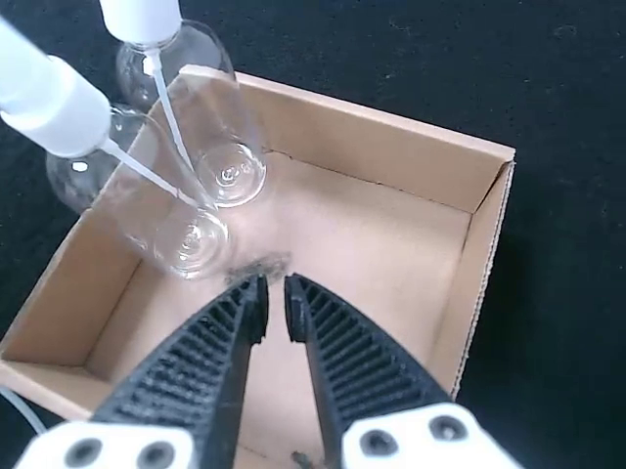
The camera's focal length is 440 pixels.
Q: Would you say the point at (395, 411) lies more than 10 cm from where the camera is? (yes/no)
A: no
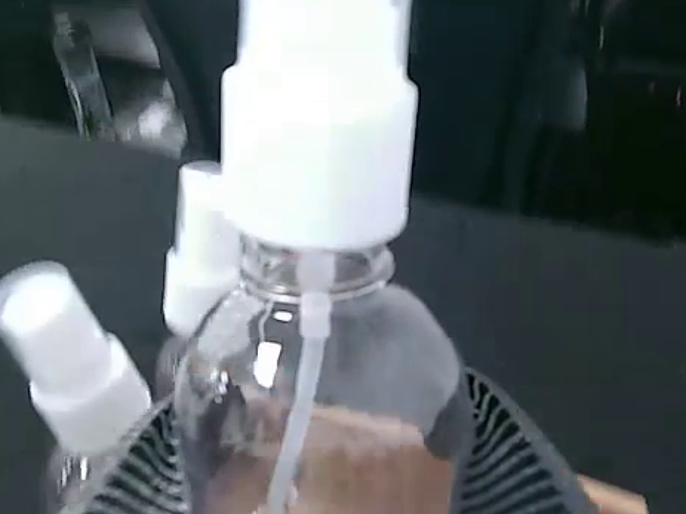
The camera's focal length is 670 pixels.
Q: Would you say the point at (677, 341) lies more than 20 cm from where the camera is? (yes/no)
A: yes
